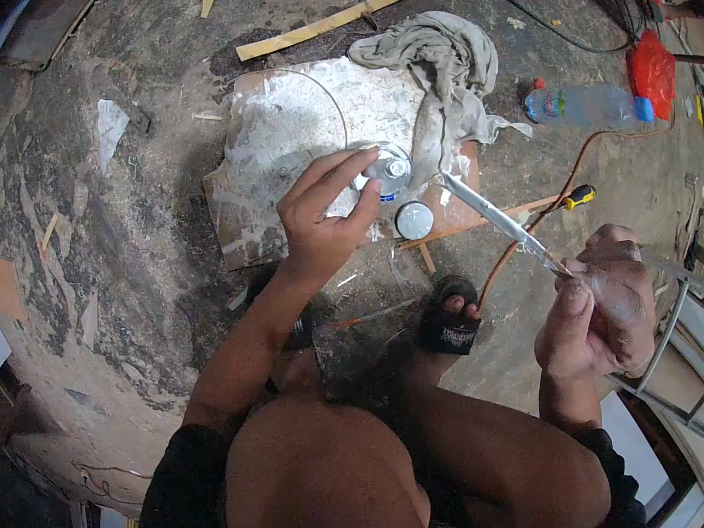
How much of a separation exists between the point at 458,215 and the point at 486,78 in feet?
0.738

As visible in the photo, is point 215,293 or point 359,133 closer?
point 359,133

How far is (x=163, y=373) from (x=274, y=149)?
1.538ft

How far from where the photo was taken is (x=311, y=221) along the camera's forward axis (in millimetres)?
235

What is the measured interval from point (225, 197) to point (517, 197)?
48.2cm

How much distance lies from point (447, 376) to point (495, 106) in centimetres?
55.8

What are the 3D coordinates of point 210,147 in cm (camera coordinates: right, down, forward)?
(-20.2, -16.6, 34.4)

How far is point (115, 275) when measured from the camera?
36.2 centimetres

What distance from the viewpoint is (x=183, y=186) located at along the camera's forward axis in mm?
357

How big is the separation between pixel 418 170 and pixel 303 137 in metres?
0.167

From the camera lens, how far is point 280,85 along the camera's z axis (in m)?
0.319

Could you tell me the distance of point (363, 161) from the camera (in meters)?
0.227

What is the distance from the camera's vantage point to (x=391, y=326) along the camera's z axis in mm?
497

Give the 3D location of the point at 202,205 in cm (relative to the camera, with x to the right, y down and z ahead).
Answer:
(-22.1, -8.7, 37.0)

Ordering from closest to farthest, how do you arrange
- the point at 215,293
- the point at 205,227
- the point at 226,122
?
the point at 226,122, the point at 205,227, the point at 215,293

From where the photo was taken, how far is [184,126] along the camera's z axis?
0.324 m

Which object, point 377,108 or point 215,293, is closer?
point 377,108

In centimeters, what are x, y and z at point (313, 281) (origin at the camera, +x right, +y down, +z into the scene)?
(-3.9, 1.7, 28.4)

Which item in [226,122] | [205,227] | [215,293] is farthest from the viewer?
[215,293]

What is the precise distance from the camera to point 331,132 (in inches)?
14.14

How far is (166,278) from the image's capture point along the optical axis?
40.1 centimetres

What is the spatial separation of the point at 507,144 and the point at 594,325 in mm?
382
